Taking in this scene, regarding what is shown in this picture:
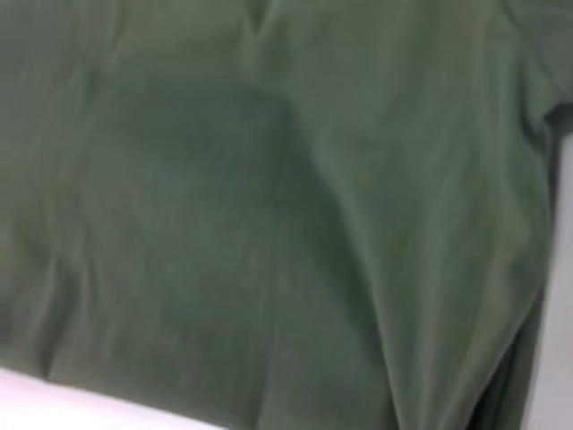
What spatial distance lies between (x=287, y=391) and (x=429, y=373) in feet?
0.200

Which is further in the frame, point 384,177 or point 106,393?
point 106,393

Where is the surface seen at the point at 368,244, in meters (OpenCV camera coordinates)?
(0.032, 0.011, 0.227)

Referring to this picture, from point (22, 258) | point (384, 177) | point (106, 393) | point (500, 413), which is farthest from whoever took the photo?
point (22, 258)

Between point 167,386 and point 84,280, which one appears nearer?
point 167,386

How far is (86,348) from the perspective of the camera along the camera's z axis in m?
0.283

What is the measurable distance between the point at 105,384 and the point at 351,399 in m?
0.131

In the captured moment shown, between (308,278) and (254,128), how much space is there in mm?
83

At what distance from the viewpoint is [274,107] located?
0.270 m

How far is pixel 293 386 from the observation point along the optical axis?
22.8cm

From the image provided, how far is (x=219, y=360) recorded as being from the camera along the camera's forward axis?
24.7 centimetres

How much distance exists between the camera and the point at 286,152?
0.852ft

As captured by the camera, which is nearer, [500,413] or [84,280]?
[500,413]

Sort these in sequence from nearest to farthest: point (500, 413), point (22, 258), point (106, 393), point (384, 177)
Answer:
point (500, 413), point (384, 177), point (106, 393), point (22, 258)

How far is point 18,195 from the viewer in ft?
1.116

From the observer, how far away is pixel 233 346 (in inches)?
9.69

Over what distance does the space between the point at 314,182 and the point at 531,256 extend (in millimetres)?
96

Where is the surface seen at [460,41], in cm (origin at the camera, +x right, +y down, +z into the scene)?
(7.3, -7.6, 23.5)

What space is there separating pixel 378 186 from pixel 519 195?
0.183 ft

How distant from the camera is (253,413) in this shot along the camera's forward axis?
0.234 metres

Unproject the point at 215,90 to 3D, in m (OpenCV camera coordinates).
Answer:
(-0.041, -0.068, 0.290)

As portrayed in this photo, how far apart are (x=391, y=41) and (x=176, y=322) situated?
0.166 meters

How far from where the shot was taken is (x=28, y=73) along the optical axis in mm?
369
